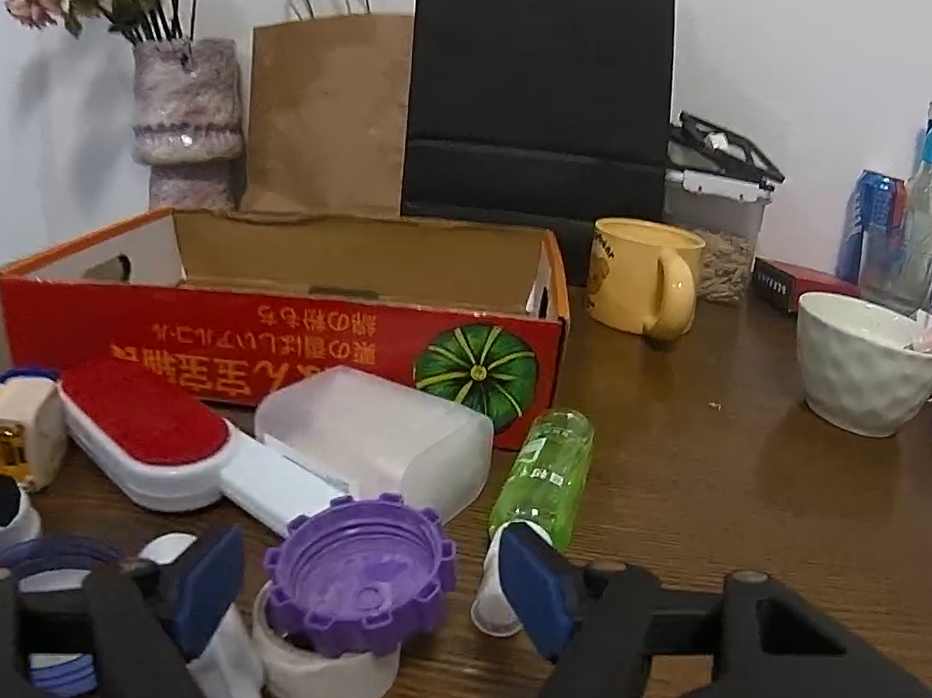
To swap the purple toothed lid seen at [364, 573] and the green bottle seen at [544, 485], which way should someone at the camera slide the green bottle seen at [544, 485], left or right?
left
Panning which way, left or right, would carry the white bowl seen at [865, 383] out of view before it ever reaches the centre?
left
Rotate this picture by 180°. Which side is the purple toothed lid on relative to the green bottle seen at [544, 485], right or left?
right
